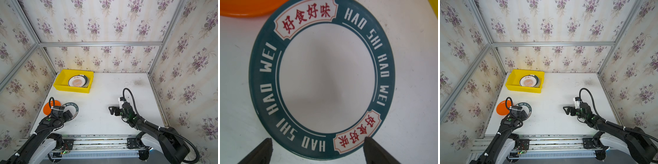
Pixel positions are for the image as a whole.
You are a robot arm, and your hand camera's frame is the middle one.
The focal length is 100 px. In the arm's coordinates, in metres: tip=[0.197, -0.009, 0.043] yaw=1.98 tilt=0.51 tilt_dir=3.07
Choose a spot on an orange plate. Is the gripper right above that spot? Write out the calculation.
Orange plate: at (233, 7)
Going straight down, the gripper lands at: (312, 130)
Offset right in the image: about -0.074 m
Offset up in the image: about 0.119 m
Image right, in the arm's axes = (cos(yaw), sin(yaw)) = (cos(1.98), sin(1.98)) = (-0.398, 0.917)
Image up, in the arm's axes = (-sin(yaw), cos(yaw)) = (-0.917, -0.398)
Move = offset right * image right + offset up * image up = -0.074 * (-0.398, 0.917) + 0.119 * (-0.917, -0.398) = (-0.080, -0.115) m
New position = tip + move = (0.197, -0.009) + (-0.080, -0.115) = (0.117, -0.124) m
Length of the move = sqrt((-0.080)^2 + (-0.115)^2) = 0.140 m
Lined up (within 0.02 m)? 0.140 >= 0.02, so no
